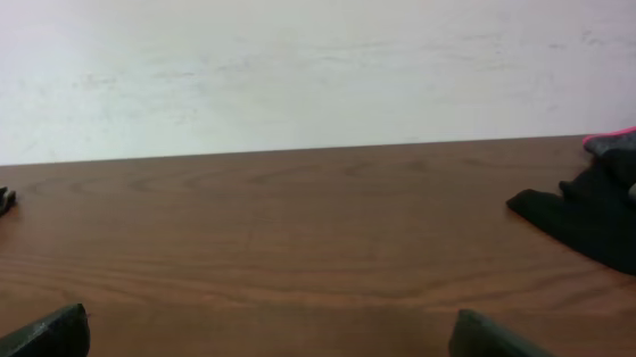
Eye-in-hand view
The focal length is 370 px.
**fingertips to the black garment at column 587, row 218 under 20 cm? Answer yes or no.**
No

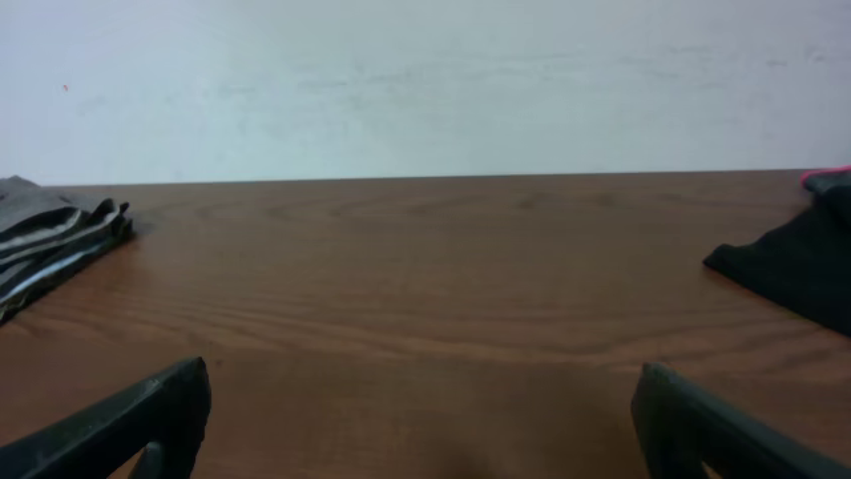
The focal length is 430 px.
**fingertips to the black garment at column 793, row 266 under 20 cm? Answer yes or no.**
No

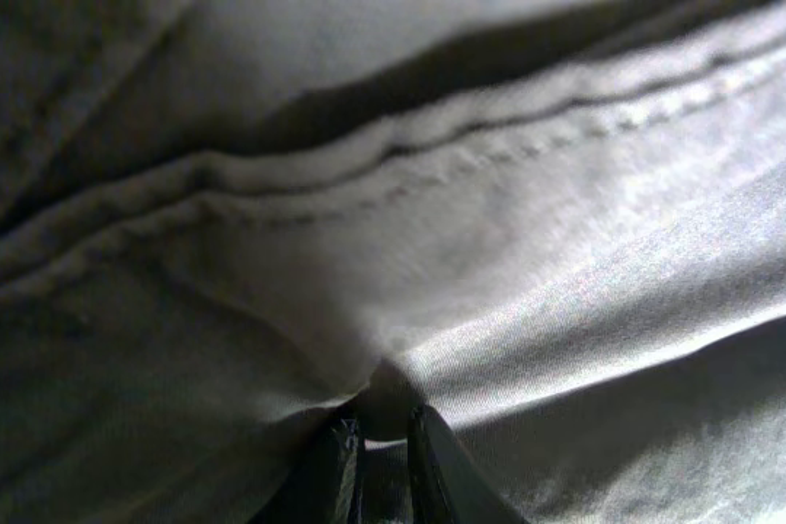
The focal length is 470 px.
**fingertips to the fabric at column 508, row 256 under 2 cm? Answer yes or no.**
No

